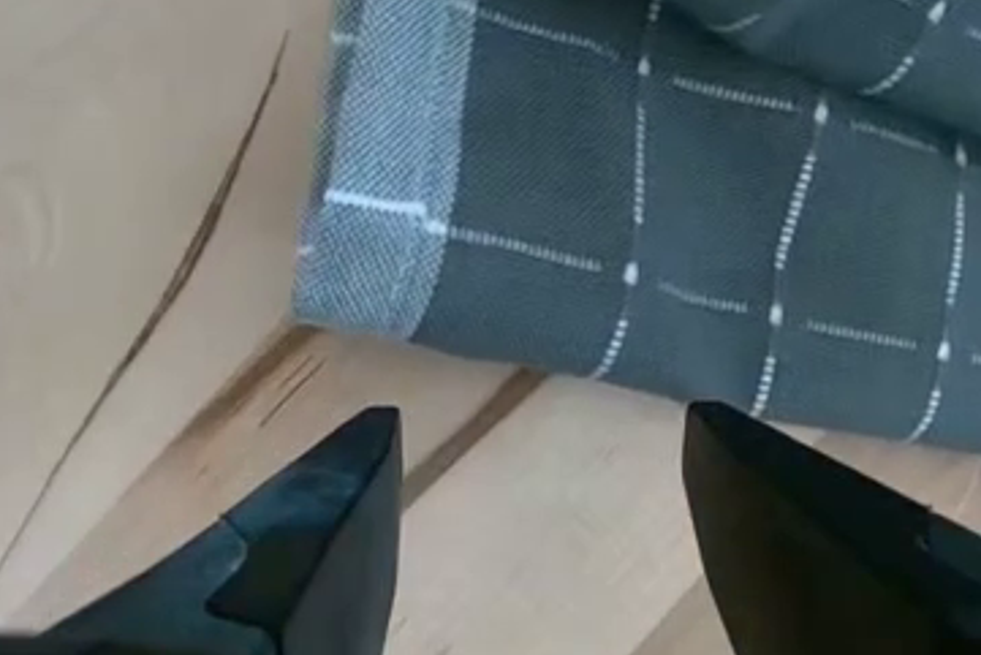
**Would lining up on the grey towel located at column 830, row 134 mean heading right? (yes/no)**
yes

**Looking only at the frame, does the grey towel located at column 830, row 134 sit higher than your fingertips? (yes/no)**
yes

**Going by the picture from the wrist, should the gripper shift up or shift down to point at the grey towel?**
up

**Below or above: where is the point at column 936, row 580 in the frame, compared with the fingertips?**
below

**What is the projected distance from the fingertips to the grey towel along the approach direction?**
approx. 45 millimetres

